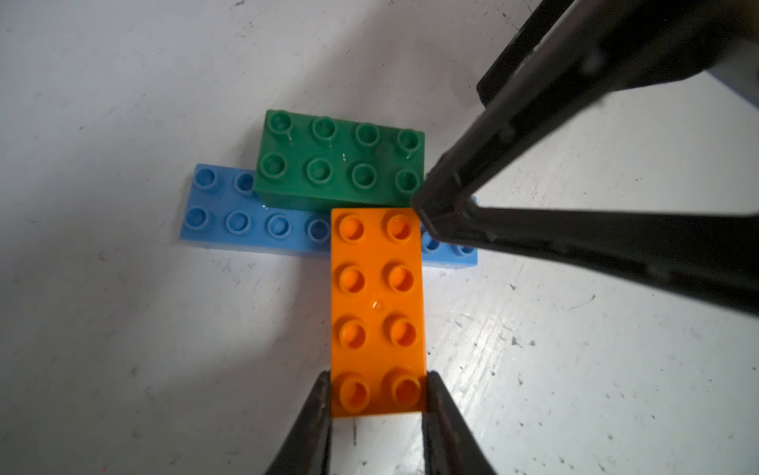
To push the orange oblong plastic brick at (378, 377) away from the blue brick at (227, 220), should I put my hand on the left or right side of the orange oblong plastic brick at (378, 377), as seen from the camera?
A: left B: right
A

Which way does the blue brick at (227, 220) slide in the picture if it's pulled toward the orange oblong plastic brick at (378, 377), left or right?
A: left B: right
B

